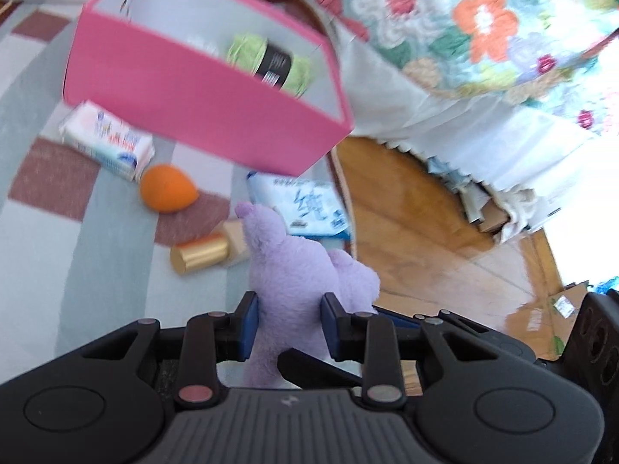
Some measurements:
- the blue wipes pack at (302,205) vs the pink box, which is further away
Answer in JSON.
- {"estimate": "blue wipes pack"}
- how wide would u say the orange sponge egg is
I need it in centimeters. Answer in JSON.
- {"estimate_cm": 4.3}
